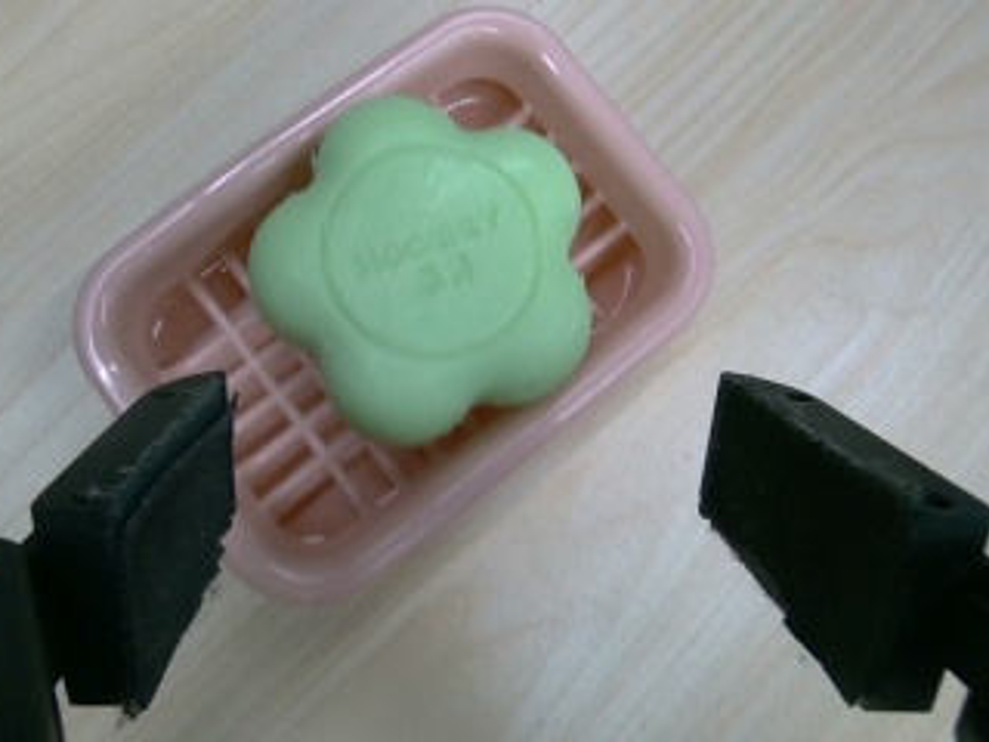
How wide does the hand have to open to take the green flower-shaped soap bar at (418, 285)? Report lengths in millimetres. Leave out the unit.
61

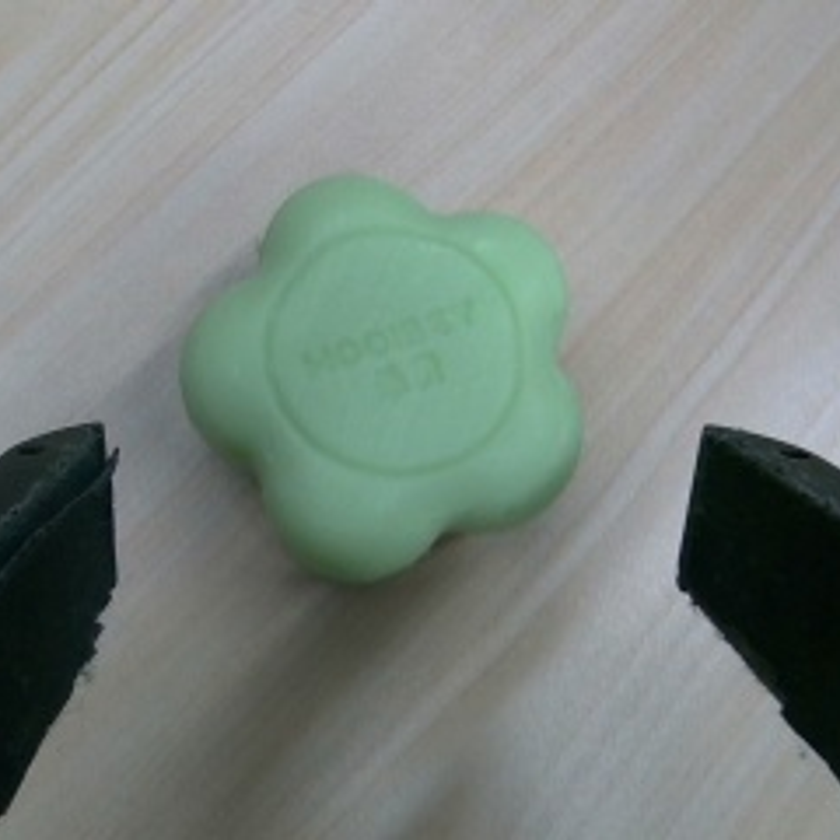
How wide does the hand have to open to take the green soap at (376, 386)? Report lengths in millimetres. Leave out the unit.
58

